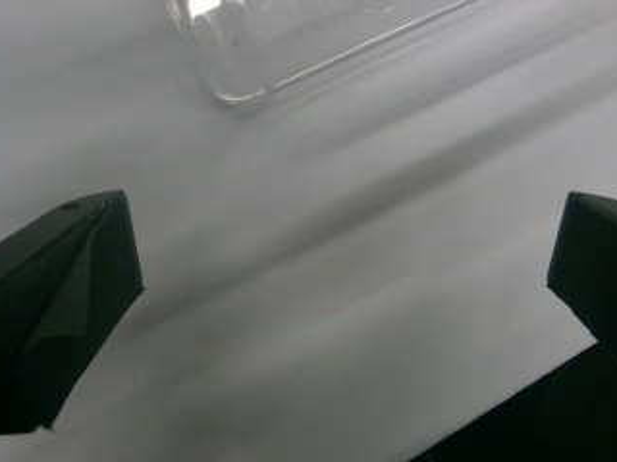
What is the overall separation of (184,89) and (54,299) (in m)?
0.065

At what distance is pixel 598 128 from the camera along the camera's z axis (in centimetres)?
12.9

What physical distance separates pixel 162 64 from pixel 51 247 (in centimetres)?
6.3

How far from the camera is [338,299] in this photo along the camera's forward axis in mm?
119

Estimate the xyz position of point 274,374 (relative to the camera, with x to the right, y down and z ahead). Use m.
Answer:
(-0.009, 0.040, 0.117)

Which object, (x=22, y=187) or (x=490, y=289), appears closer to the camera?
(x=22, y=187)

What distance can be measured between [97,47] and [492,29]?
110 mm

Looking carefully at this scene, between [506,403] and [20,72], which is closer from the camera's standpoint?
[20,72]

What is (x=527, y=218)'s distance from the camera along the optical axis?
127 millimetres

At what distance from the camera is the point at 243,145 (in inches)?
4.44

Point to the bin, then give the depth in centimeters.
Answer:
(245,81), 11.2 centimeters

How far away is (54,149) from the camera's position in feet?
0.347

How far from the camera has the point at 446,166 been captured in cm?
12.2

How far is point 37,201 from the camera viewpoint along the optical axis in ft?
0.347

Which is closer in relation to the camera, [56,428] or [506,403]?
[56,428]

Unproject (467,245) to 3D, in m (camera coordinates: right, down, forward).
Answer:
(0.048, 0.004, 0.124)

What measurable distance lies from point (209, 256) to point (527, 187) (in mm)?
97

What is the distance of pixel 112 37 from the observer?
0.107 metres
